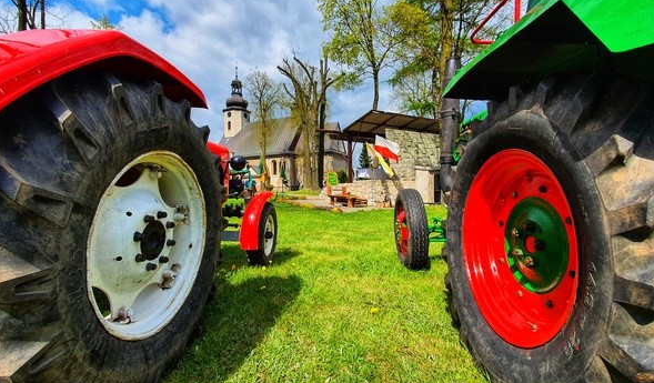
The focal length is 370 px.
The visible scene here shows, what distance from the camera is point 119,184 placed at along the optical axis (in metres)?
1.91

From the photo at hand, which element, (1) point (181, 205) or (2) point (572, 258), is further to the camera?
(1) point (181, 205)

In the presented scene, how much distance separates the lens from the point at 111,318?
5.10 ft

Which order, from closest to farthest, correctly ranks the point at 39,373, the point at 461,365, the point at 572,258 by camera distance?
1. the point at 39,373
2. the point at 572,258
3. the point at 461,365

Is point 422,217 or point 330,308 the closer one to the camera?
point 330,308

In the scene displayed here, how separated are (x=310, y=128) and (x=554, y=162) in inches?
1100

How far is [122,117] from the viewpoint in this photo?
1.34 meters

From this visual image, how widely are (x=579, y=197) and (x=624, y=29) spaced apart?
48 cm

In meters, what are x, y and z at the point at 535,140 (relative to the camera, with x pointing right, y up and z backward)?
(0.75, 0.18, -1.36)

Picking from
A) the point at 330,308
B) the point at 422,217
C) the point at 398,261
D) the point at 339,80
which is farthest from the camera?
the point at 339,80

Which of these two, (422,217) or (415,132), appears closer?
(422,217)

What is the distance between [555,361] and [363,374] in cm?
87

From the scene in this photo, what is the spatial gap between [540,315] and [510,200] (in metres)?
0.55

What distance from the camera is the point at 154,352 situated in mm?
1530

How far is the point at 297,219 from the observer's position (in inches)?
388

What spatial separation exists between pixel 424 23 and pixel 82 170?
21.4 m

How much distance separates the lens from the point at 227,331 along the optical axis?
7.29 feet

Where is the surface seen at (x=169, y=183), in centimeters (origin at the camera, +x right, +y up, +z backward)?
(-84, 4, -196)

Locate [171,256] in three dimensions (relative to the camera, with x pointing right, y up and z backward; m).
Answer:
(-0.82, -0.34, -1.93)

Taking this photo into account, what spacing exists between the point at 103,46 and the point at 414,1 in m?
22.2

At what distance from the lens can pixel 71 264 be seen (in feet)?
3.61

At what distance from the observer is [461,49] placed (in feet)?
53.0

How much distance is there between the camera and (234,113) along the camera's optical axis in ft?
199
